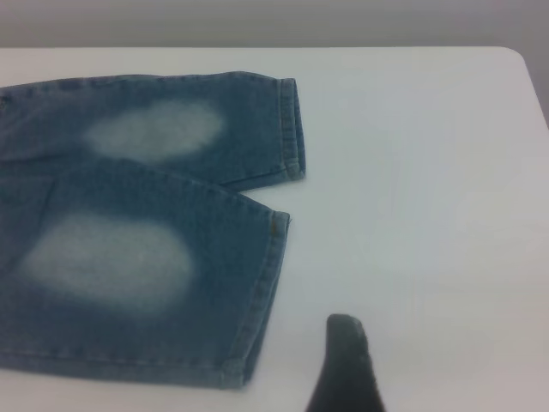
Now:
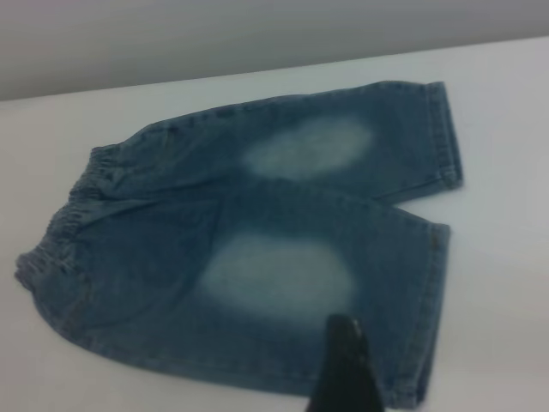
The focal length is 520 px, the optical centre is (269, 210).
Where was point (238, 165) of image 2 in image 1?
[79, 141]
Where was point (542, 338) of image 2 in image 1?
[362, 319]
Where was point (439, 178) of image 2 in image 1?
[283, 169]
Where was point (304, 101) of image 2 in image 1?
[158, 83]
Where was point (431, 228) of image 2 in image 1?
[272, 215]
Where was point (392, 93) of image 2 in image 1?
[246, 85]
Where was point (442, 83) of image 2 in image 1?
[293, 80]
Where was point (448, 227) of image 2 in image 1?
[288, 215]
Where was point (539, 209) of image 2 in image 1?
[368, 201]
